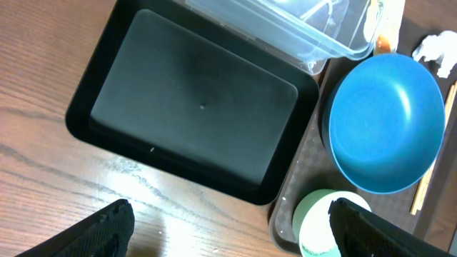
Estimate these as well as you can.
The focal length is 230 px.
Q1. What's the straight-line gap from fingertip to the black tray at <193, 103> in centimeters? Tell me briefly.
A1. 23.6 centimetres.

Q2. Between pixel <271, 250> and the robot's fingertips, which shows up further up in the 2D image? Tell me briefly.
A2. In the 2D image, the robot's fingertips appear further up.

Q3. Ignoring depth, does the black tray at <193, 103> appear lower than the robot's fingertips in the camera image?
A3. No.

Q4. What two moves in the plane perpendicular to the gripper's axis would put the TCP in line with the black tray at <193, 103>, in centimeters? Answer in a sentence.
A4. You'd move 5.0 centimetres to the left and 3.6 centimetres down.

